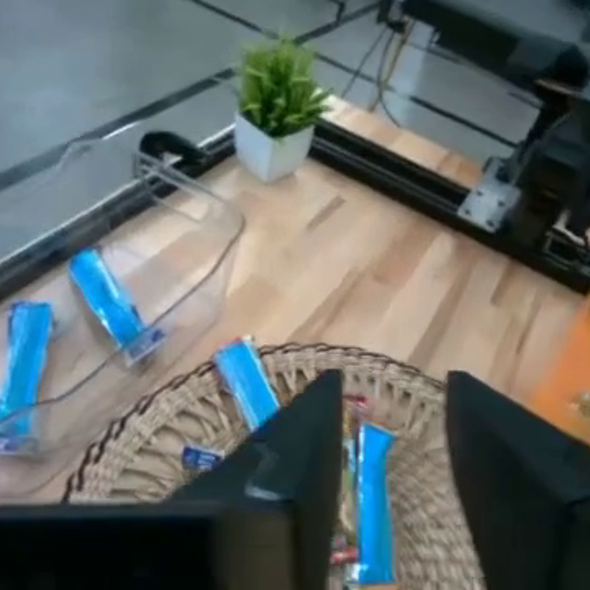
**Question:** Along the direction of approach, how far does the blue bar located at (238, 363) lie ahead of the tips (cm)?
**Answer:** 29 cm

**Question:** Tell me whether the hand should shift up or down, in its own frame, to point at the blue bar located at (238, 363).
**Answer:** down

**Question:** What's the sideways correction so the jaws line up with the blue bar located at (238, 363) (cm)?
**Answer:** 10 cm to the left

